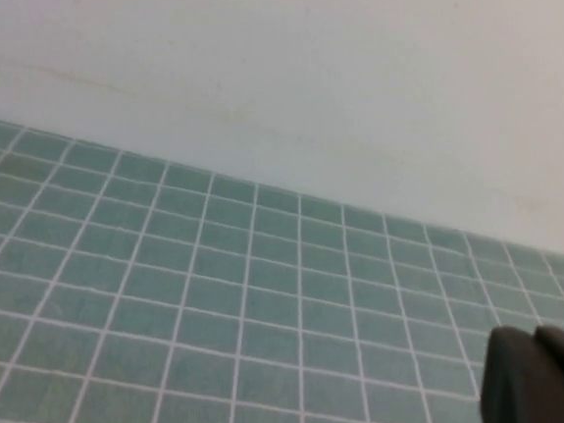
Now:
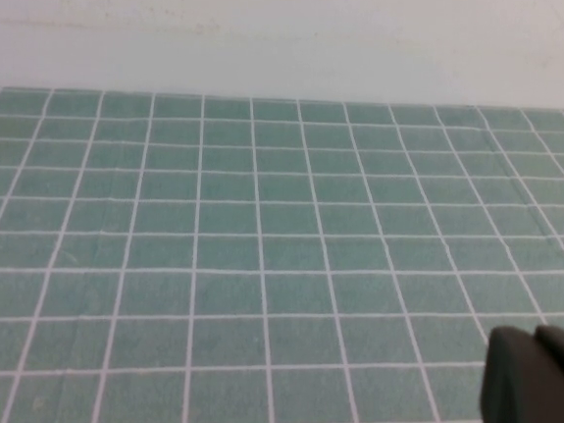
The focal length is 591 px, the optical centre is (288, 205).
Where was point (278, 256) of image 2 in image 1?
[255, 343]
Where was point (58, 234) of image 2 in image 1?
[50, 282]
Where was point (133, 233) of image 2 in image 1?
[122, 294]
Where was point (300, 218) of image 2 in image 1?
[283, 308]
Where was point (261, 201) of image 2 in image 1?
[249, 285]
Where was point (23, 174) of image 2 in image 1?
[28, 216]
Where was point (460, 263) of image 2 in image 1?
[426, 381]
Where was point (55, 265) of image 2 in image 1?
[40, 314]
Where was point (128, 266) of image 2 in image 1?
[111, 328]
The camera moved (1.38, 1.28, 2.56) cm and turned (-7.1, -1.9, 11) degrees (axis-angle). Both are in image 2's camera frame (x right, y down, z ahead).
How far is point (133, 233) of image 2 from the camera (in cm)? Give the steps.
Same point in image 1: (122, 294)
Lens distortion: small
Without the rotation = (122, 294) rotated by (7.1, 1.9, -11) degrees = (158, 248)
Disparity in x = 158 − 133 = 25 px
Pixels from centre = 158 − 288 = -130 px
Depth = (focal length × move right − pixels from centre × move ahead) ÷ disparity = (591 × 1.38 − (-130) × 2.56) ÷ 25 = (815.58 − (-332.8)) ÷ 25 = 1148.38 ÷ 25 = 45.9 cm
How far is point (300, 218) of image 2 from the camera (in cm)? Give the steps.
Same point in image 1: (283, 308)
Lens distortion: small
Without the rotation = (283, 308) rotated by (7.1, 1.9, -11) degrees = (315, 231)
Disparity in x = 315 − 300 = 15 px
Pixels from centre = 315 − 288 = 27 px
Depth = (focal length × move right − pixels from centre × move ahead) ÷ disparity = (591 × 1.38 − 27 × 2.56) ÷ 15 = (815.58 − 69.12) ÷ 15 = 746.46 ÷ 15 = 49.8 cm
